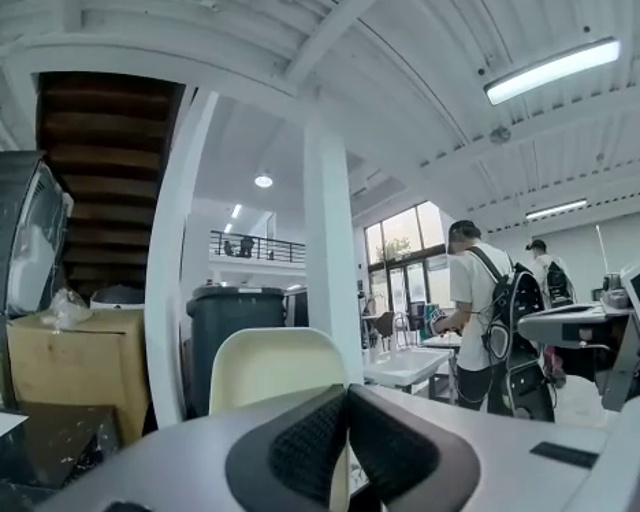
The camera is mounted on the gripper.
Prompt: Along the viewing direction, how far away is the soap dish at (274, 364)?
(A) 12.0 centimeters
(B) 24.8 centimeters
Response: A

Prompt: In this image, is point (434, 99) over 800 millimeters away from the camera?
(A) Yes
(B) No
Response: A

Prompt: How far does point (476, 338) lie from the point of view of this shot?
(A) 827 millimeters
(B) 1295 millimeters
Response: A

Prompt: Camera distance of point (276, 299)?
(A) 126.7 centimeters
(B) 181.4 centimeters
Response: A

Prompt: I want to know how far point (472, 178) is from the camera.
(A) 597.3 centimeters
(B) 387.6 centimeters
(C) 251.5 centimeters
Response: C

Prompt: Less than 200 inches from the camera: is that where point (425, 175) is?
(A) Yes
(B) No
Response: A

